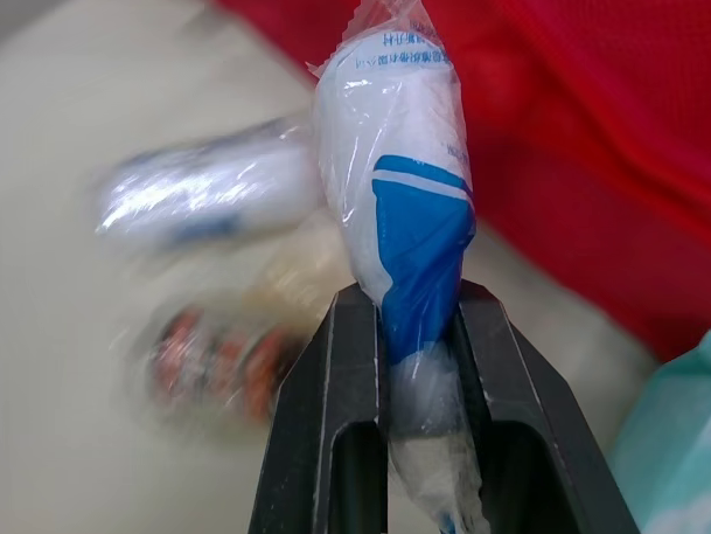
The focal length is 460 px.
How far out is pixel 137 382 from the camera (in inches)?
5.95

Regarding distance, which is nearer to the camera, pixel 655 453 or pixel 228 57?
pixel 655 453

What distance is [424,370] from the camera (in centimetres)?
6.8

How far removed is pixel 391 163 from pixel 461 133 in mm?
18

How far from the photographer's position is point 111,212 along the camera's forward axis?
0.172 m

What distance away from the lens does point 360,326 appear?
7.0 cm

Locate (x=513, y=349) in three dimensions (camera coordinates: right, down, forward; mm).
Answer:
(23, 12, 66)

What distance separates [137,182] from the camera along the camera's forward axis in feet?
0.516

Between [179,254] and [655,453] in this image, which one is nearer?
[655,453]

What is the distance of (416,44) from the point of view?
0.089 m

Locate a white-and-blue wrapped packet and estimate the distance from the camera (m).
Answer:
[403,184], 0.077 m

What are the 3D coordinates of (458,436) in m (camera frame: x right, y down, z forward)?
(0.015, 0.025, 0.066)

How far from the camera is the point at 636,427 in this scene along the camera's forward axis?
12.0cm

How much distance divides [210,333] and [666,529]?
0.409 ft

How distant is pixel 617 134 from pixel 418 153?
0.103m

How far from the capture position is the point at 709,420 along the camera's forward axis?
110 mm

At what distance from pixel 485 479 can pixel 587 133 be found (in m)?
0.129

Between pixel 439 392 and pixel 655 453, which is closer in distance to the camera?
pixel 439 392
